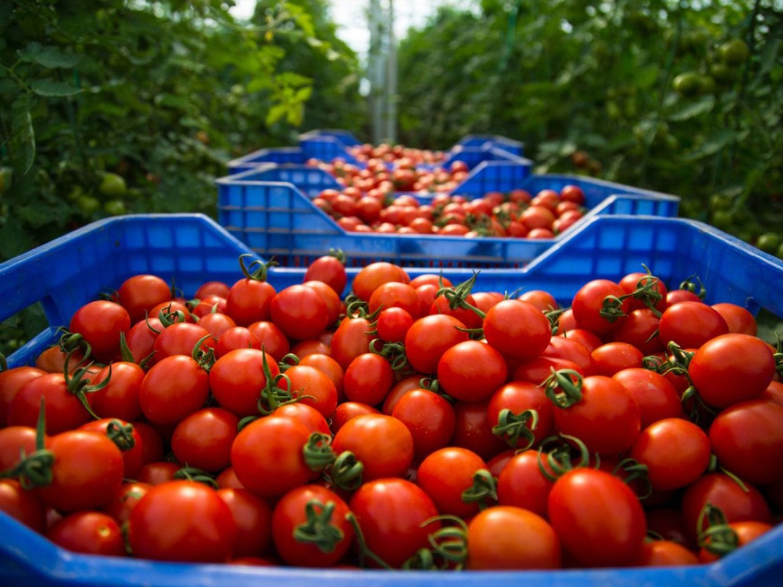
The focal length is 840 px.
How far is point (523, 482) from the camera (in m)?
0.470
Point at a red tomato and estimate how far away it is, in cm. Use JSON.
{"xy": [181, 524], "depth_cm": 42.6}
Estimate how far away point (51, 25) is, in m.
0.774
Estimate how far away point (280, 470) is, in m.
0.468
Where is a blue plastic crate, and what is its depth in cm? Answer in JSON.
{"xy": [311, 230], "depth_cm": 84.4}
